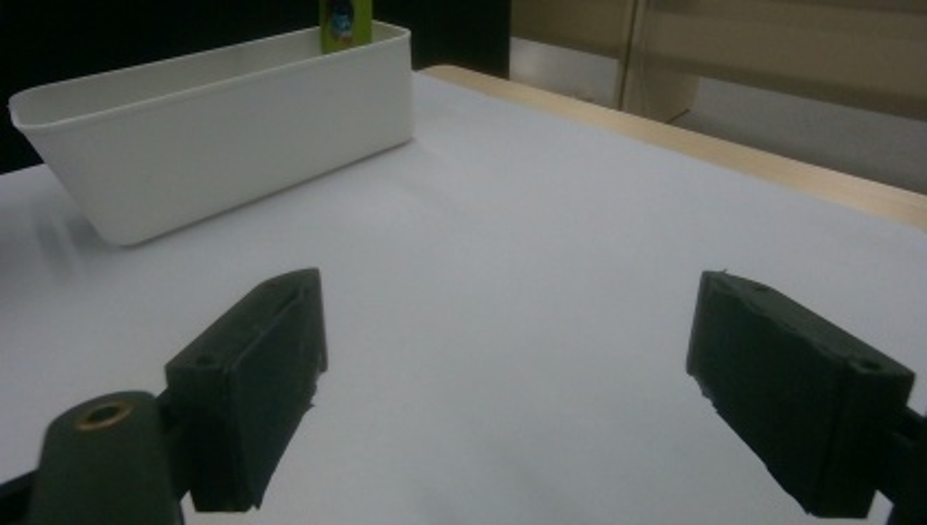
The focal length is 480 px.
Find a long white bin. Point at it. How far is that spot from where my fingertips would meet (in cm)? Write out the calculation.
Where the fingertips would meet: pixel (500, 290), depth ≈ 11.2 cm
Long white bin: pixel (169, 138), depth ≈ 31.6 cm
Forward = object depth − fingertip depth = 31.6 − 11.2 = 20.4 cm
Right of the fingertips ≈ -20.5 cm
Down from the fingertips ≈ -8.9 cm
Total distance = √(forward² + right² + down²) = √(20.4² + (-20.5)² + (-8.9)²) = 30.3 cm
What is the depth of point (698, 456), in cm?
19.7
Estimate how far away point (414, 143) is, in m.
0.448
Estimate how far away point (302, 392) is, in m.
0.083
